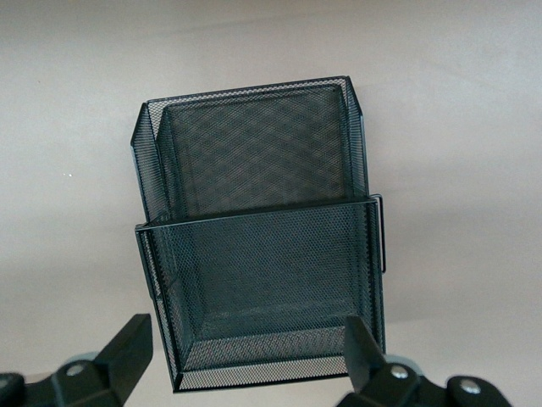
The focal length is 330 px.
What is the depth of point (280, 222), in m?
0.473
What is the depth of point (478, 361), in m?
0.526
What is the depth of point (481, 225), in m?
0.481
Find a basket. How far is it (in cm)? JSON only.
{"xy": [260, 239], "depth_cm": 48.0}
